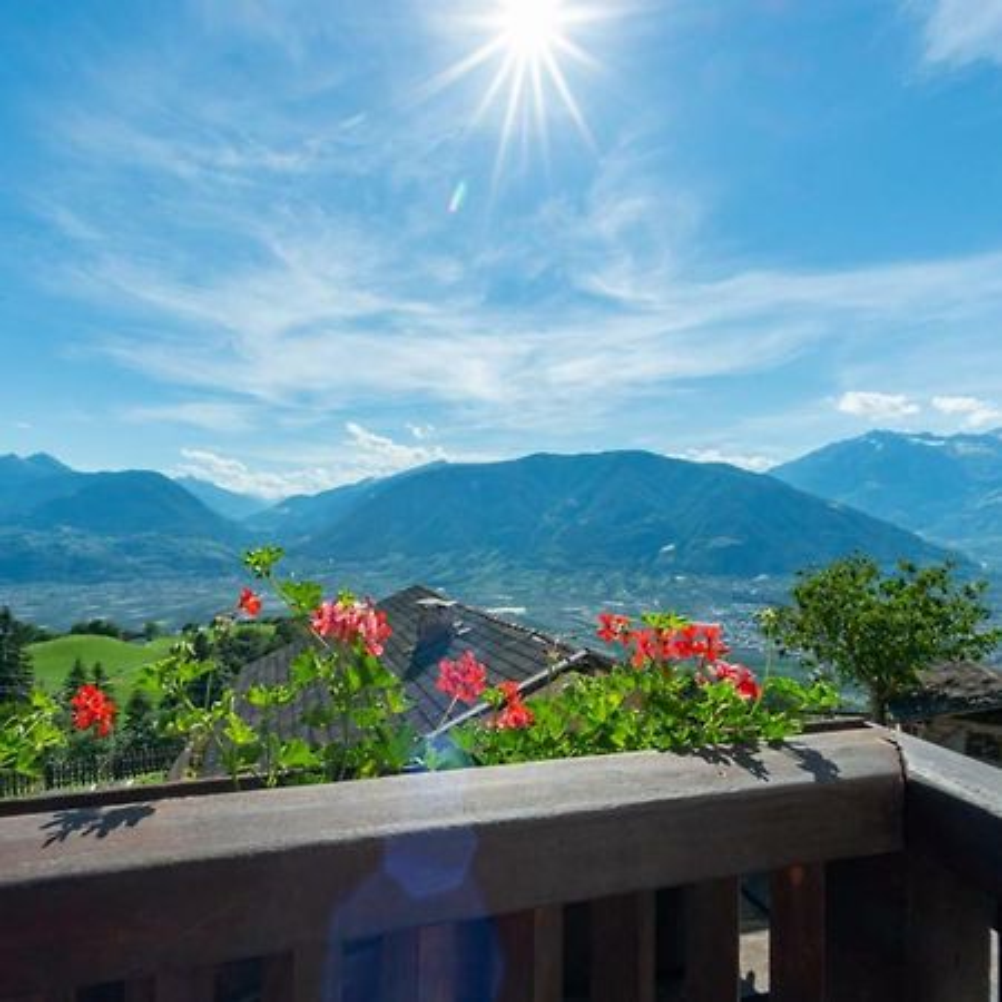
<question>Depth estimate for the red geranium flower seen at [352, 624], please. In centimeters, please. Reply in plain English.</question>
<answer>In camera coordinates, the red geranium flower seen at [352, 624] has a depth of 137 centimetres.</answer>
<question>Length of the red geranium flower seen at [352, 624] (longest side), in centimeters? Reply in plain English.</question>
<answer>In the real world, the longest dimension of the red geranium flower seen at [352, 624] is about 10 centimetres.</answer>
